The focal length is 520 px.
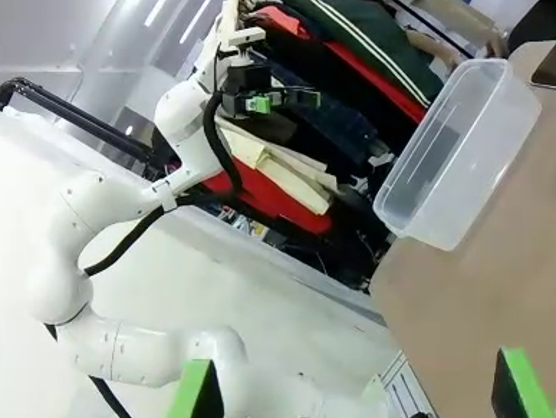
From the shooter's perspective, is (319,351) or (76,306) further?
(319,351)

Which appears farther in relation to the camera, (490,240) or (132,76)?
(132,76)

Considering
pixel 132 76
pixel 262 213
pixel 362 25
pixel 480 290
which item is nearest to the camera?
pixel 480 290

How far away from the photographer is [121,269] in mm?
1939

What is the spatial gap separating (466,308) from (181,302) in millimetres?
1453

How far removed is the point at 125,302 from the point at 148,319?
0.112 metres

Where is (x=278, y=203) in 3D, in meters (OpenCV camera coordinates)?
(-0.001, -0.024, 2.172)

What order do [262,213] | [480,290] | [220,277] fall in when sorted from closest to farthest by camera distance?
[480,290]
[220,277]
[262,213]

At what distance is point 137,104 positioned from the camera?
625.8 cm

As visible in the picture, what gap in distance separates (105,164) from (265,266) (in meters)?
0.809

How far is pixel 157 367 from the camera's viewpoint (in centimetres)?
87.0

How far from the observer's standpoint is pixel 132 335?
2.882ft

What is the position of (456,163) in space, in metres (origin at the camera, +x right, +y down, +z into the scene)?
(0.260, -0.069, 0.729)

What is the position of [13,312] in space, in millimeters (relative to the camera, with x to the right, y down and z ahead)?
(-1102, 413, 1931)

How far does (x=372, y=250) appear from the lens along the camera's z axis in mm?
2399

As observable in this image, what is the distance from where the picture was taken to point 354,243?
232.6cm

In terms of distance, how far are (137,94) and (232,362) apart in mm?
5861

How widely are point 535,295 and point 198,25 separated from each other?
6438mm

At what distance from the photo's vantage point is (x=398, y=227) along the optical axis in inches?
31.81

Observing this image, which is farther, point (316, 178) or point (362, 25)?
point (316, 178)

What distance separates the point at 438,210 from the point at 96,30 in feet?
12.804

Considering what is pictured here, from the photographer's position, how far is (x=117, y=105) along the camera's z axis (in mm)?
6003

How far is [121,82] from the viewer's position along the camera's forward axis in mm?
5640
